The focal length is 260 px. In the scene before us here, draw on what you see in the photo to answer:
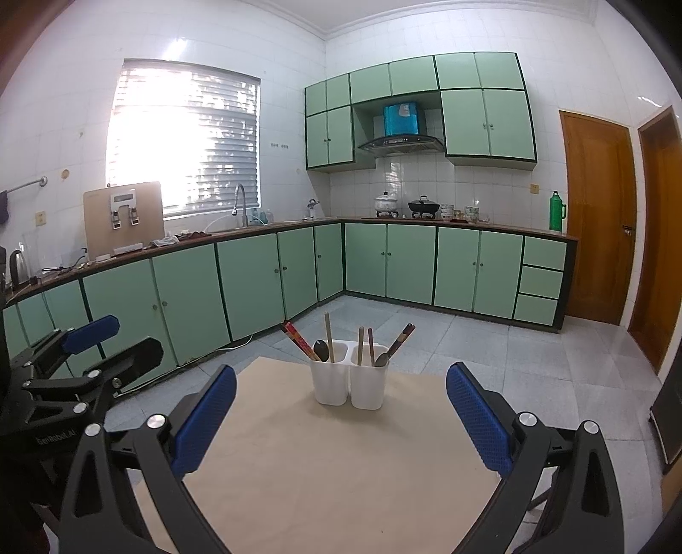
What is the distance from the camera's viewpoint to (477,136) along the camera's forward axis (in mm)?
1636

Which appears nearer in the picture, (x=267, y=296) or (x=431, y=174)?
(x=267, y=296)

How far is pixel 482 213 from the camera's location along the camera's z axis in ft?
7.20

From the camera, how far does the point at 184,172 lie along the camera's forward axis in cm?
162.4

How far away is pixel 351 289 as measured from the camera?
268.4 centimetres

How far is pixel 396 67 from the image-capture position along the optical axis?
176.1 cm

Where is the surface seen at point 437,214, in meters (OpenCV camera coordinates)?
(0.895, -0.708, 2.258)

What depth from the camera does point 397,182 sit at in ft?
8.55

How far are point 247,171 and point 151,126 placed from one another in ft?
3.35

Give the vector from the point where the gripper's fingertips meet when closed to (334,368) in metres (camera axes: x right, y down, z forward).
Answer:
(-0.013, 0.106, 0.332)

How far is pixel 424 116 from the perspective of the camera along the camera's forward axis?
218.1cm

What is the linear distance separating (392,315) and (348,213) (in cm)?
147.5

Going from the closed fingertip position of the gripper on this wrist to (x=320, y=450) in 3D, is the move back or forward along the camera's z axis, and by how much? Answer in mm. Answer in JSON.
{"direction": "forward", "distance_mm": 262}

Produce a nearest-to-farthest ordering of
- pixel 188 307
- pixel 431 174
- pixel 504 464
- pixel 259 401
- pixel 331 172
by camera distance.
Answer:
pixel 504 464 < pixel 259 401 < pixel 188 307 < pixel 431 174 < pixel 331 172

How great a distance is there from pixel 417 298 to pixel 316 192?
1.67m

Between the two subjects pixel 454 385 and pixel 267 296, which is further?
pixel 267 296

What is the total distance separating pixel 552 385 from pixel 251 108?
319.2cm

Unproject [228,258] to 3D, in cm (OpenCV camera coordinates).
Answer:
(-71.0, -19.7, 154.2)

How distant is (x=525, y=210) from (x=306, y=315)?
226.2 cm

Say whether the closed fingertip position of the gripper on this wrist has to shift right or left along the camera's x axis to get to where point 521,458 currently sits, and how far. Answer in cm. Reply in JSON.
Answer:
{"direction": "right", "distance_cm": 5.3}

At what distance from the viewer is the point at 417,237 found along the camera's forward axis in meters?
2.12

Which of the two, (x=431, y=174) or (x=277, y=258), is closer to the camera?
(x=277, y=258)

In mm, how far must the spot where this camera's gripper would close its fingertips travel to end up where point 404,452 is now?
362

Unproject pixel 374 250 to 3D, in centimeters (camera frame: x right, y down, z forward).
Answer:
(31.3, -36.8, 240.1)

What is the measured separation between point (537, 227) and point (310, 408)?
251.3 cm

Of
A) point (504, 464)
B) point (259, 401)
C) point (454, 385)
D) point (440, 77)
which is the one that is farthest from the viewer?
point (440, 77)

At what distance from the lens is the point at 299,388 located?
0.56 meters
